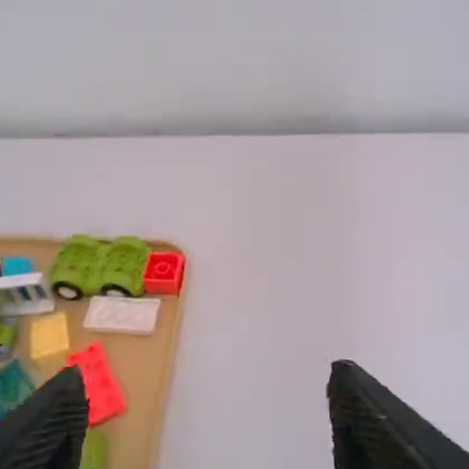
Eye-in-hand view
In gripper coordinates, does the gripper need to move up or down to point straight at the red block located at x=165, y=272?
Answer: down
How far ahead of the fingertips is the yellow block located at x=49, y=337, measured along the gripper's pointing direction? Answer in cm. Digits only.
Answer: 22.4
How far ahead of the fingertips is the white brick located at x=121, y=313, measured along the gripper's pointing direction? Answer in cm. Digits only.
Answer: 24.4
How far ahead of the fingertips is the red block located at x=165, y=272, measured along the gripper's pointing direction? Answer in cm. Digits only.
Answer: 27.2
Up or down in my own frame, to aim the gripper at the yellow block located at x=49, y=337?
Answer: down
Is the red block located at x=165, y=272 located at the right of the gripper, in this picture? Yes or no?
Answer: no
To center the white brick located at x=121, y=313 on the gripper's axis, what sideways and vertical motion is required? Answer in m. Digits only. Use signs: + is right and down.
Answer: -0.076, 0.166
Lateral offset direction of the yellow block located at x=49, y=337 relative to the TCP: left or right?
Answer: left
